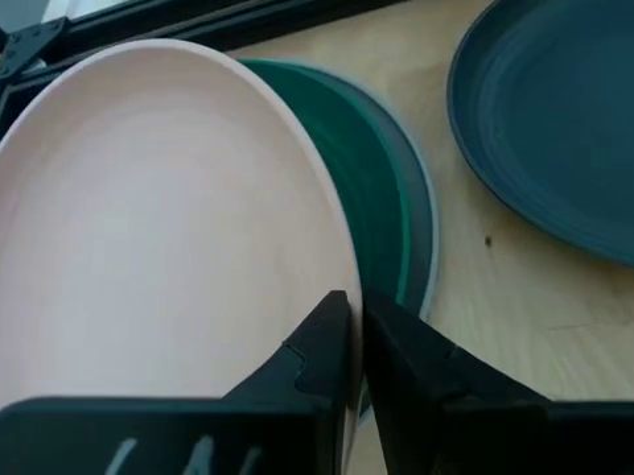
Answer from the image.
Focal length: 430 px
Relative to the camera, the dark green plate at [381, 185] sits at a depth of 20.3 centimetres.
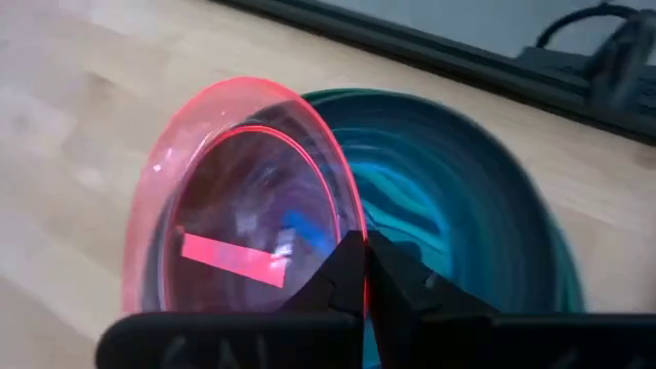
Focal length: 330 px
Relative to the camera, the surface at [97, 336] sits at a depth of 24.2 centimetres.
